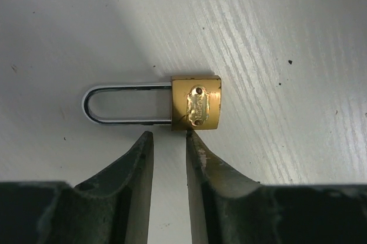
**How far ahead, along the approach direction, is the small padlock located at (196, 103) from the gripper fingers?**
0.6 centimetres

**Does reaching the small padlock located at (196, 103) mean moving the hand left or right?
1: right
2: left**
1

